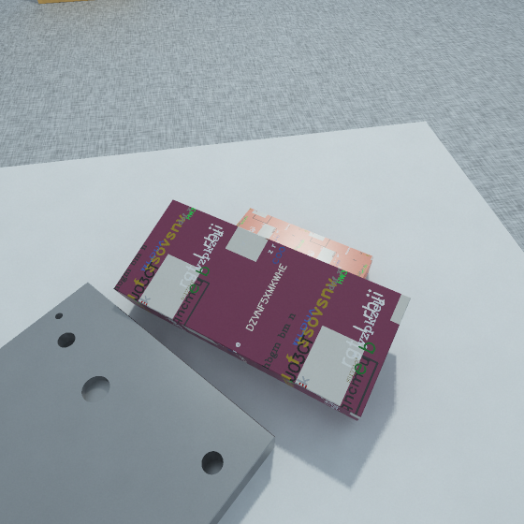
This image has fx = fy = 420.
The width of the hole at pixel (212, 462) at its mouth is 1.2 centimetres.
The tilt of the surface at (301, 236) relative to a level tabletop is 0°.
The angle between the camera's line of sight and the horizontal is 51°.
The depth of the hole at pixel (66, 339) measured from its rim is 1.0 centimetres.
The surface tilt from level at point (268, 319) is 17°.
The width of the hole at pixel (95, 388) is 1.6 centimetres.
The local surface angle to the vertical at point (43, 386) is 90°.
